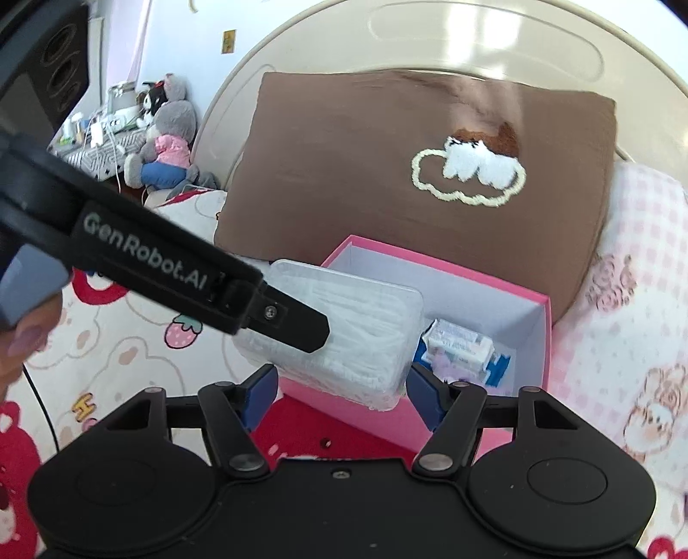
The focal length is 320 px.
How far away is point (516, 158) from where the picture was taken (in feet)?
1.026

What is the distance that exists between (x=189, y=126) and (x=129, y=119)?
0.410 metres

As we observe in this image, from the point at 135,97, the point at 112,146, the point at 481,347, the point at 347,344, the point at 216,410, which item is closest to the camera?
the point at 216,410

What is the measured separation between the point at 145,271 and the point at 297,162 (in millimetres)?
466

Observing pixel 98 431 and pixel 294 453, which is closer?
pixel 98 431

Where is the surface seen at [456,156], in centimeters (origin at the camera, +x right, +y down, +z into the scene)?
(14.7, -17.9, 35.8)

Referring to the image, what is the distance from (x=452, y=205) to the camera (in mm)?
372

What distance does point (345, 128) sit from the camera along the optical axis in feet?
1.447

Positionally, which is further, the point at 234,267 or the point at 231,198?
the point at 231,198

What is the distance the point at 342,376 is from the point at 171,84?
1303 millimetres

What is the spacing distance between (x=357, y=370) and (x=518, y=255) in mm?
317

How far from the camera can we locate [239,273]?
77mm

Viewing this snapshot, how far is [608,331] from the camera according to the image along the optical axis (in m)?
0.286

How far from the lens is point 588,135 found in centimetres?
25.9

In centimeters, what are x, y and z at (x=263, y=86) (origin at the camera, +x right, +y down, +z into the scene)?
(-15.6, -43.1, 53.8)

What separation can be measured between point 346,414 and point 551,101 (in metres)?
0.450

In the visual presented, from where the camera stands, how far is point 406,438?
0.306 m

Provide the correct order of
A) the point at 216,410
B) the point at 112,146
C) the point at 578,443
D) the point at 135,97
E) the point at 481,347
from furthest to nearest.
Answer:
1. the point at 135,97
2. the point at 112,146
3. the point at 481,347
4. the point at 216,410
5. the point at 578,443

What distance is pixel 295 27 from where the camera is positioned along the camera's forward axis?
1.645ft

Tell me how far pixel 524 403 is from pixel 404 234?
359mm

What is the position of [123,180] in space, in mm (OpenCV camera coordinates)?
(-810, -439, 942)

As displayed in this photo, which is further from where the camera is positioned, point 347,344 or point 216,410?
point 347,344

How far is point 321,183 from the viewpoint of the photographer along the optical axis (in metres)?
0.460
